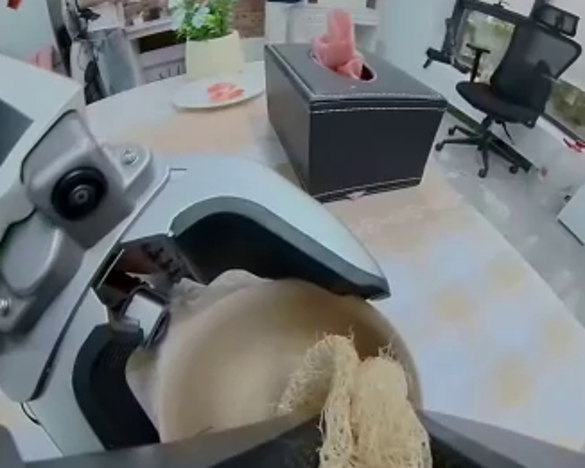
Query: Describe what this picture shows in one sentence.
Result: A robot gripper is at a bowl on a table, with a stringy tan scrubber in front, while a tissue box, a plate and a potted plant sit further back and an office chair stands nearby.
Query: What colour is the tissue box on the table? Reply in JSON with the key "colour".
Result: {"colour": "black"}
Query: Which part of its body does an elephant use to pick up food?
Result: An elephant uses its trunk to pick up food.
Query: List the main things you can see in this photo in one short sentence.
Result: There is a robot gripper, a bowl, a fibrous tan scrubber, a tissue box, a plate, a potted plant, a table and an office chair.
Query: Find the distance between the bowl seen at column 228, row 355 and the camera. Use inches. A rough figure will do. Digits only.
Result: 6
